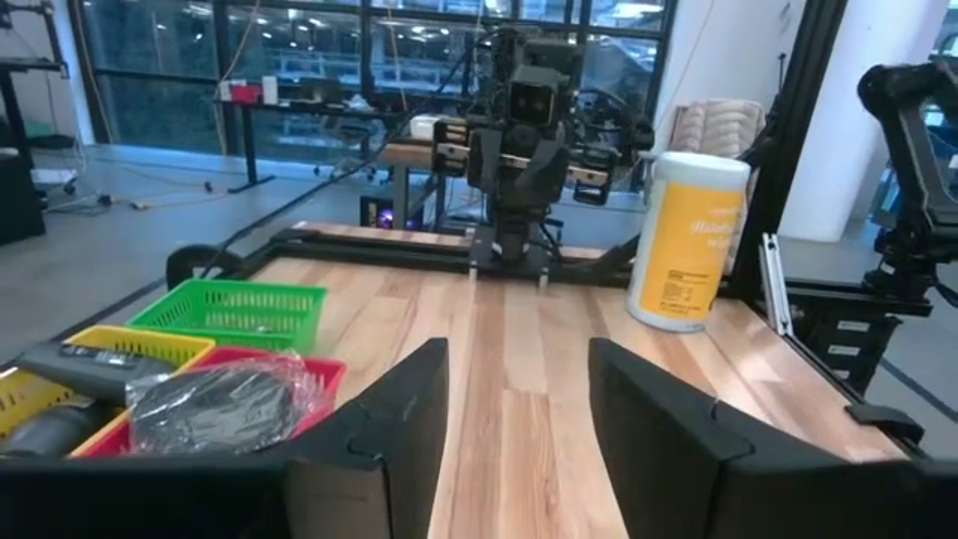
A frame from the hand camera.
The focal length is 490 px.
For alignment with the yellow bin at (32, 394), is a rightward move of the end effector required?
No

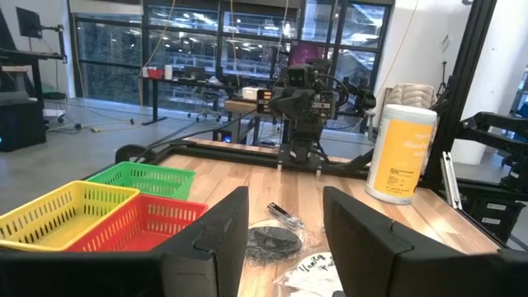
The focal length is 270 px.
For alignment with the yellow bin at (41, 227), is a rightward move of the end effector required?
No

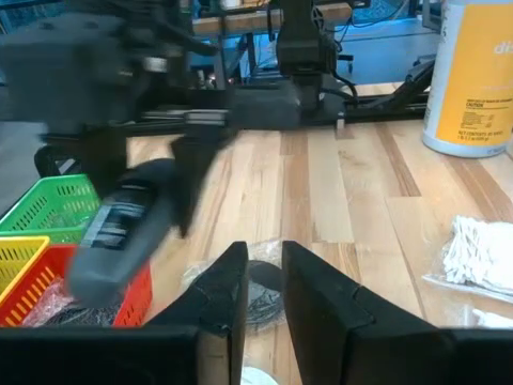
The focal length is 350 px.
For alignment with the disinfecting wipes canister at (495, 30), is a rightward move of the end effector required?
Yes

